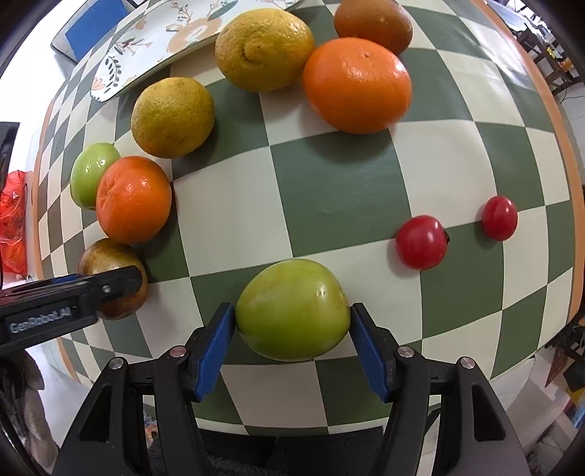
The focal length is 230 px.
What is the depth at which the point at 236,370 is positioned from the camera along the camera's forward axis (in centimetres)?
14.4

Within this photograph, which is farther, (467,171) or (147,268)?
(147,268)

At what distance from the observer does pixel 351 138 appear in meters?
0.116

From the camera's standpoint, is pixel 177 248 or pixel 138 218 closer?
pixel 138 218

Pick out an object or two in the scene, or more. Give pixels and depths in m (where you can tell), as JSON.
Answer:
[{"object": "patterned oval plate", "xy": [153, 40]}, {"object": "blue chair seat", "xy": [91, 22]}, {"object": "small green apple", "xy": [292, 312], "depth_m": 0.089}, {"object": "brown fruit", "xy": [372, 24]}, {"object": "red plastic bag", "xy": [13, 216]}]

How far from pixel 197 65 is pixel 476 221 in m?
0.235

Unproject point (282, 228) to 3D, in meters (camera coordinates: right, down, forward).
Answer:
(-0.005, -0.011, 0.128)

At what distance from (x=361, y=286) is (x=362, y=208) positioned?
4.4 cm

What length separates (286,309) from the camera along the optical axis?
3.52 inches

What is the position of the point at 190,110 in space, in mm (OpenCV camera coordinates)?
(-52, -72, 93)

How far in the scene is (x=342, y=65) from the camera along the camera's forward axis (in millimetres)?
76

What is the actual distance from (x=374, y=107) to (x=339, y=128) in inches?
0.95

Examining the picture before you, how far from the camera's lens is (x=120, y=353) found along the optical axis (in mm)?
171

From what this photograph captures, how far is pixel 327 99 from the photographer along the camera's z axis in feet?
0.291

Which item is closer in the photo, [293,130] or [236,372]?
[293,130]

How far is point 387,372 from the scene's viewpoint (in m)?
0.062

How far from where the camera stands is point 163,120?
0.088 metres
